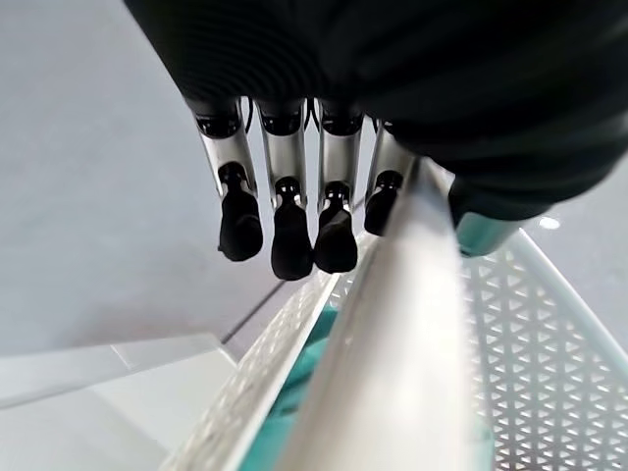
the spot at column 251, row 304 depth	55.2 cm
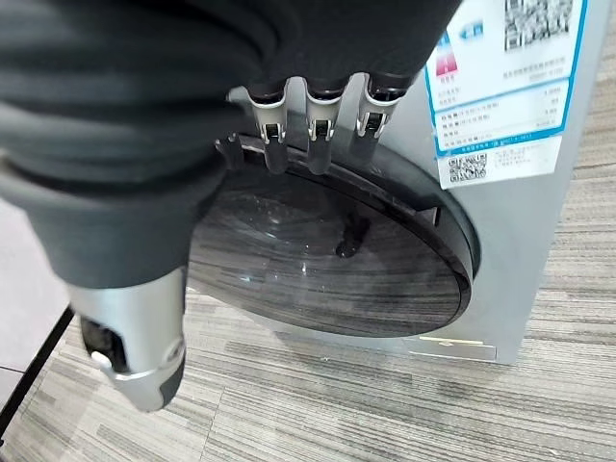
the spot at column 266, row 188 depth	22.5 cm
